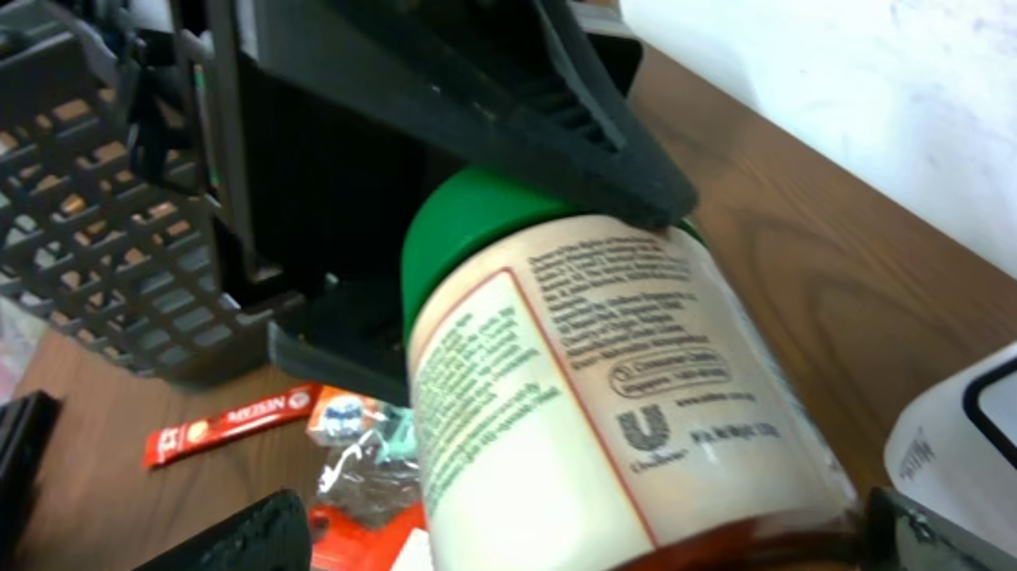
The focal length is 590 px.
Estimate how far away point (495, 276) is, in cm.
9.7
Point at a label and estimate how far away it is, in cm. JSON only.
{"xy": [618, 436], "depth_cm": 7.8}
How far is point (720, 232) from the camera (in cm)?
48.9
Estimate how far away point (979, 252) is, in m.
0.413
